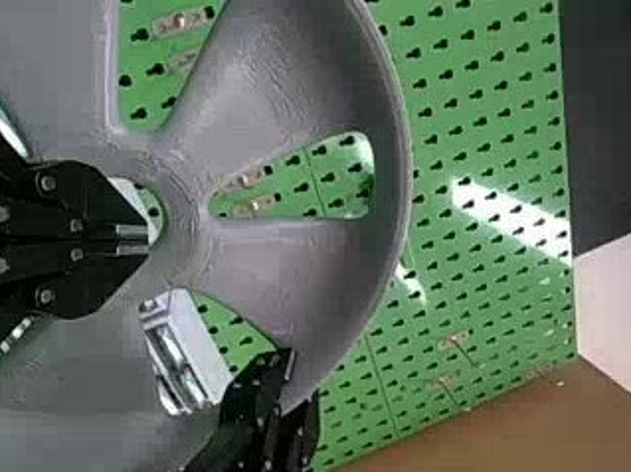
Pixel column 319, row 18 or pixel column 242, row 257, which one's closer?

pixel column 319, row 18

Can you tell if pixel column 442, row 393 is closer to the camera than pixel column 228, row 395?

No

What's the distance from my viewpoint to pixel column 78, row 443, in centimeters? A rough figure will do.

23

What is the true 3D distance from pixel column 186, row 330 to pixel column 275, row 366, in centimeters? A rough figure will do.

45

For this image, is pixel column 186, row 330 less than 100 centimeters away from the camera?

Yes

